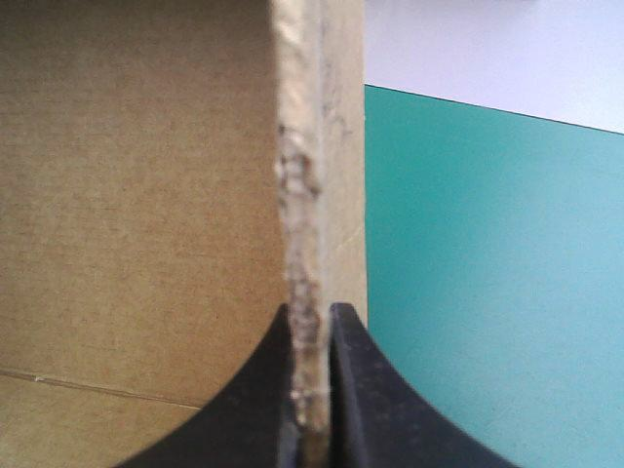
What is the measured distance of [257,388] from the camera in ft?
0.263

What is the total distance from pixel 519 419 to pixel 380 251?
0.634 feet

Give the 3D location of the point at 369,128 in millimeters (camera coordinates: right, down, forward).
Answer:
(73, -105, 605)

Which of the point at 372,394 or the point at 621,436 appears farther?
the point at 621,436

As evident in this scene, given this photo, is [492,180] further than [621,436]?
Yes

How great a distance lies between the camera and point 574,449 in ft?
1.163

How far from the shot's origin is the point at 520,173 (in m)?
0.504

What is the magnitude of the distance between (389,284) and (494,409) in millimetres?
142

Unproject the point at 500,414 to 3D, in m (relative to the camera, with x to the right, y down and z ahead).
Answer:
(0.149, 0.160, 0.383)

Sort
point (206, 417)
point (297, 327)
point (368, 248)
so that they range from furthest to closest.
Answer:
point (368, 248), point (297, 327), point (206, 417)

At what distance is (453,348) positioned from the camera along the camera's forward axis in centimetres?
42.2

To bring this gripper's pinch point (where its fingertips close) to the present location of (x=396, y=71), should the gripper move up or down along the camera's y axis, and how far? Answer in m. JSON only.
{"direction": "up", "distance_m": 0.219}

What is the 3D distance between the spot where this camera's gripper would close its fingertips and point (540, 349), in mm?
346

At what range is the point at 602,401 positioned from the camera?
1.204ft

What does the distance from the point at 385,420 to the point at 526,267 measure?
417 millimetres

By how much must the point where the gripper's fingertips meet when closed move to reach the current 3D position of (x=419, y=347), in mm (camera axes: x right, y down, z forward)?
(96, 89, 309)

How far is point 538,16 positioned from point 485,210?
1.009 feet

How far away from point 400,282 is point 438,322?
53 mm

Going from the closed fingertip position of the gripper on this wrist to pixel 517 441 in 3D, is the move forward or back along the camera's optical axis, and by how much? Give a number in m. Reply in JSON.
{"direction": "forward", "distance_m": 0.247}

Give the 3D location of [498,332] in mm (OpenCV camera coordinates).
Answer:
(162, 105, 418)

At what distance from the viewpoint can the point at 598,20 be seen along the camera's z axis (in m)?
0.591

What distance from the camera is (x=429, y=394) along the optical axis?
407 millimetres

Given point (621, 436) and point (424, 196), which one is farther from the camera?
point (424, 196)

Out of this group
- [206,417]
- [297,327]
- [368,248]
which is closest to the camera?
[206,417]

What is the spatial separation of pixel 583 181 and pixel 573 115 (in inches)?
3.50

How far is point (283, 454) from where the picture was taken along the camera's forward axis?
0.062 meters

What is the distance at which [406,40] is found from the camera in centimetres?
67.5
